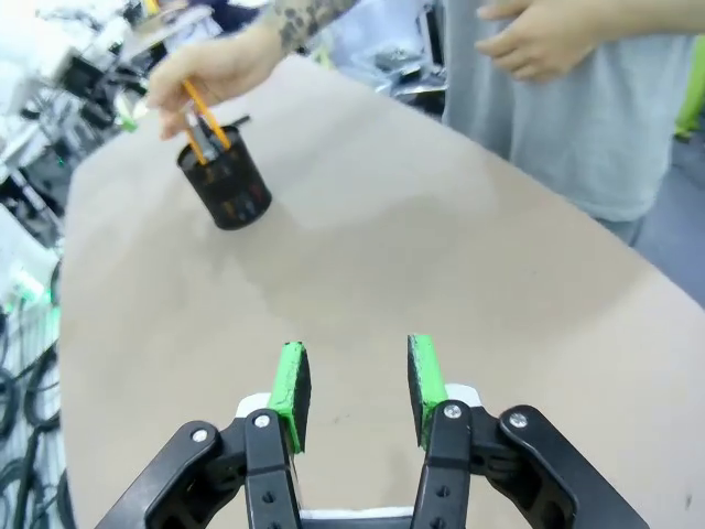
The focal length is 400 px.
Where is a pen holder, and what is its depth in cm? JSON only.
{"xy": [228, 184], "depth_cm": 41.9}
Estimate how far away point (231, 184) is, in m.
0.422
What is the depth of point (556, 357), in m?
0.275
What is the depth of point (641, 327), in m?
0.265
